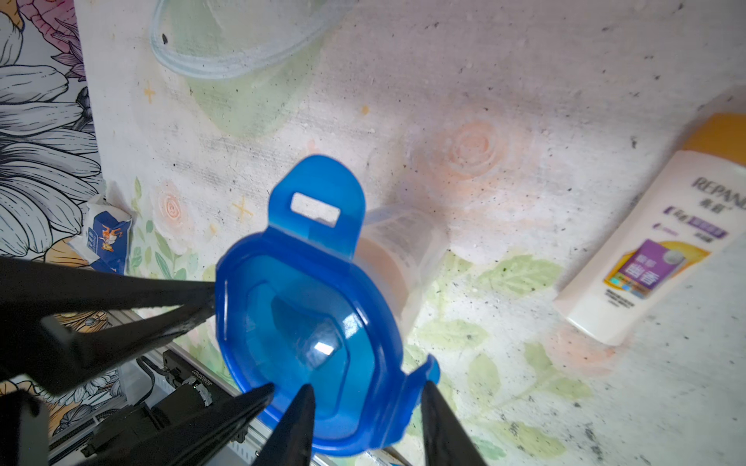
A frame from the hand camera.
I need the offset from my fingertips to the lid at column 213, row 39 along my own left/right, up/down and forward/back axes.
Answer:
15.3 cm left, 14.1 cm up, 25.2 cm forward
